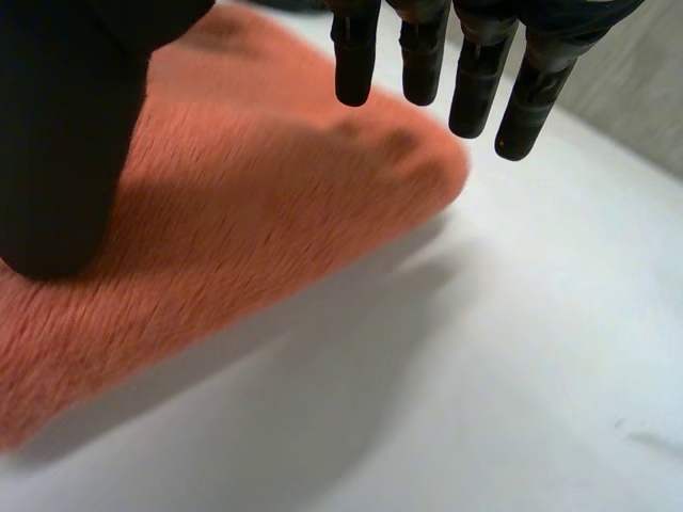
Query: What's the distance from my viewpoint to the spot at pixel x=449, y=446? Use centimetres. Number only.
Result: 13.8
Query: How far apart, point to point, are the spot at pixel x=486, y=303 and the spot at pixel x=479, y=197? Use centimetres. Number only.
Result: 10.5
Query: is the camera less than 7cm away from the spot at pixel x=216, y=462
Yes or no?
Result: no
